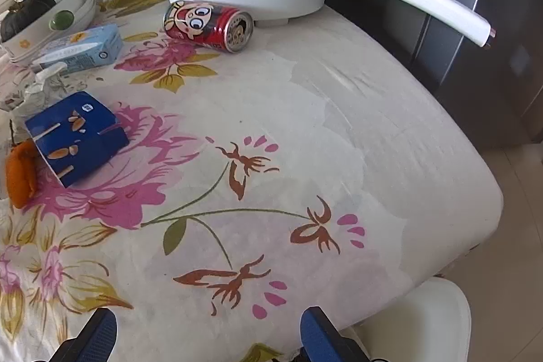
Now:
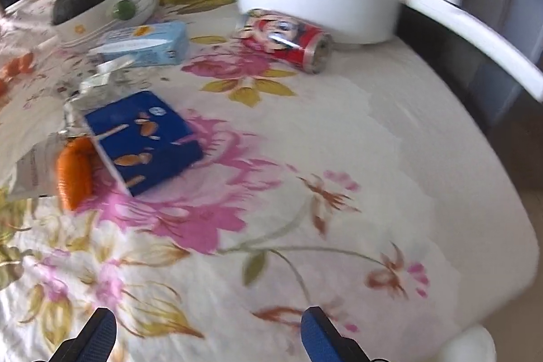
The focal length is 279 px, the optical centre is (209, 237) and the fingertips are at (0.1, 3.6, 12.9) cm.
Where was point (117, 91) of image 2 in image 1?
[54, 95]
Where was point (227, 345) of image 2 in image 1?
[152, 313]
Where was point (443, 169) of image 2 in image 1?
[375, 122]
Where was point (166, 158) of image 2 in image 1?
[92, 147]
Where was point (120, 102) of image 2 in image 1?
[57, 105]
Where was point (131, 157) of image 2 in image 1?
[62, 151]
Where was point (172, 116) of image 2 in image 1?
[100, 110]
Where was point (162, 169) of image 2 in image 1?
[89, 158]
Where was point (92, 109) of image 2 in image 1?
[32, 115]
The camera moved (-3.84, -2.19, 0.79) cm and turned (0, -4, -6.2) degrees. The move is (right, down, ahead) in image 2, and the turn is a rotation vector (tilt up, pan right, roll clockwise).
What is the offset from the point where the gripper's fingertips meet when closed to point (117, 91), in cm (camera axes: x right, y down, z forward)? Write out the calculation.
Same point in image 1: (54, 95)
Lens distortion: too large to triangulate
Depth ≈ 22.9 cm
Right of the camera ≈ -8.7 cm
Down from the camera ≈ -13.9 cm
From the fingertips = (right, down, depth) - fingertips = (-8.7, -13.9, 22.9) - (0.1, 3.6, 12.9) = (-8.8, -17.5, 10.0) cm
Between the fingers? no
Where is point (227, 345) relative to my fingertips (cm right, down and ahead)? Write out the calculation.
Same point in image 1: (152, 313)
Lens distortion: small
Corrected for the turn = (152, 313) rotated by (0, 4, 6.2) degrees = (164, 307)
Shift in x = 164 - 227 = -63 px
Pixels from centre = 164 - 209 = -45 px
Depth = (focal length · move right - pixels from centre · move ahead) / shift = (279 · (-3.84) - (-45) · 0.79) / (-63) = (-1071.36 - (-35.55)) / (-63) = -1035.81 / (-63) = 16.4 cm
Right of the camera ≈ 1.1 cm
Down from the camera ≈ 6.6 cm
From the fingertips = (right, down, depth) - fingertips = (1.1, 6.6, 16.4) - (0.1, 3.6, 12.9) = (1.0, 3.0, 3.5) cm
Between the fingers? no
